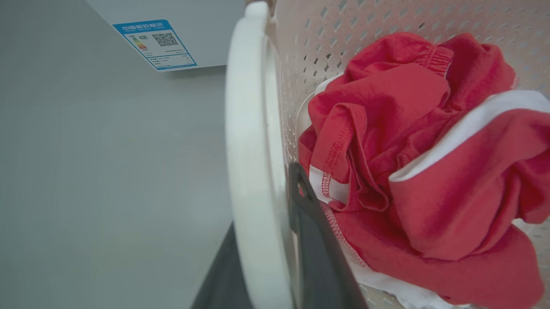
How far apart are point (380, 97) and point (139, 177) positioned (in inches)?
9.49

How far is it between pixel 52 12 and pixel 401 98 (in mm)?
395

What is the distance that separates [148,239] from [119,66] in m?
0.20

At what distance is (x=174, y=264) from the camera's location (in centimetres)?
21.8

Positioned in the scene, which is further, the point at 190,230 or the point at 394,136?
the point at 190,230

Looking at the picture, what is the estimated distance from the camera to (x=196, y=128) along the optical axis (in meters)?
0.24

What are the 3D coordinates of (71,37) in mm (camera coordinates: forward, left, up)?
(249, 240, 139)

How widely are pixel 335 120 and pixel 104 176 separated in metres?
0.24

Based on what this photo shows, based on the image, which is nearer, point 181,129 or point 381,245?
point 381,245

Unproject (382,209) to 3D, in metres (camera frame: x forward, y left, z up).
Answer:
(0.135, -0.069, -0.035)

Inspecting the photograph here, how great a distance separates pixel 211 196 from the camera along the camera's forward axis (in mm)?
234

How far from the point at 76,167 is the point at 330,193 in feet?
0.87

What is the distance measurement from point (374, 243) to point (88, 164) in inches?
11.22

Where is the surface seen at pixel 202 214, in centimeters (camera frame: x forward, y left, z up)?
(23.0, 7.7, -6.4)

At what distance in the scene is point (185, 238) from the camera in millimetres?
224

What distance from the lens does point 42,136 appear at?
0.759 feet

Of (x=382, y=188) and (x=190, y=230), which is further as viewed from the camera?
(x=190, y=230)

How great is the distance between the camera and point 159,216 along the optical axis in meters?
0.23

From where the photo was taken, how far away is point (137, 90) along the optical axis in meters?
0.24

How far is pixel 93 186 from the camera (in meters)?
0.23

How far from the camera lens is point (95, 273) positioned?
21.3 centimetres
